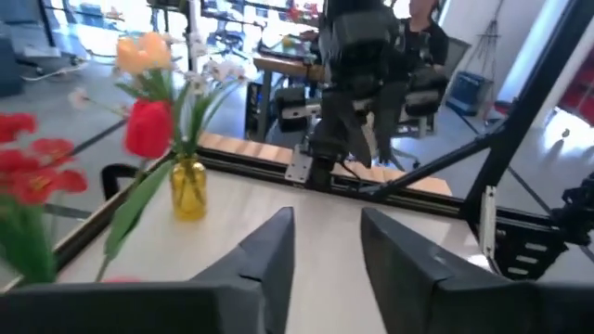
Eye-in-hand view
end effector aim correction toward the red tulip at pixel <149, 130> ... 12.2 cm to the left / 0.7 cm up
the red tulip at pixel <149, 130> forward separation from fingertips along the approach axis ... 12.2 cm
